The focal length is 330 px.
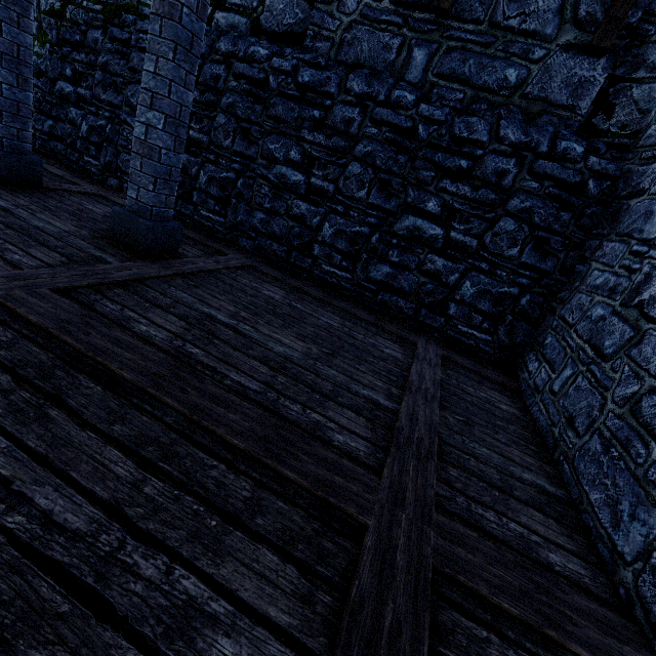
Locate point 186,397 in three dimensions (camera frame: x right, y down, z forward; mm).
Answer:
(-816, 398, 1885)

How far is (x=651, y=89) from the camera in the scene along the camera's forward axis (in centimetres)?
383

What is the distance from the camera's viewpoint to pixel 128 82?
5.79m

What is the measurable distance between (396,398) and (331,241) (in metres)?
2.95

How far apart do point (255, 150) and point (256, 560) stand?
5.41 m

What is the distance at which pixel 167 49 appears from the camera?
3.10 m

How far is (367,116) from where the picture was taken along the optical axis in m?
4.61

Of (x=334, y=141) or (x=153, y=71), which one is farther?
(x=334, y=141)

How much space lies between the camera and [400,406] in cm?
272

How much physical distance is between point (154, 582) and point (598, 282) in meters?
4.47

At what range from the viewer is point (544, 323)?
14.4ft

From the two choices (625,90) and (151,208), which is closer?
(151,208)

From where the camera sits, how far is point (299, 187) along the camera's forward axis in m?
5.02

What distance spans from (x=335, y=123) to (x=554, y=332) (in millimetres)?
4066

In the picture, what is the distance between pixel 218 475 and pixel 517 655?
1417 mm

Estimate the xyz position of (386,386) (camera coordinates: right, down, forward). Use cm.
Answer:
(53, 53, 295)

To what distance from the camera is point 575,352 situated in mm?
3318

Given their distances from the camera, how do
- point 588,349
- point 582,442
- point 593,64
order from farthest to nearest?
1. point 593,64
2. point 588,349
3. point 582,442

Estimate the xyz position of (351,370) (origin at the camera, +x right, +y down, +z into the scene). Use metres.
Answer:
(0.21, 0.39, 2.99)

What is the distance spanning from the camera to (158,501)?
1.34 metres

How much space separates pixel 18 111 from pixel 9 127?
0.79ft

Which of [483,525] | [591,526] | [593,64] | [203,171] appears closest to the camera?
[483,525]
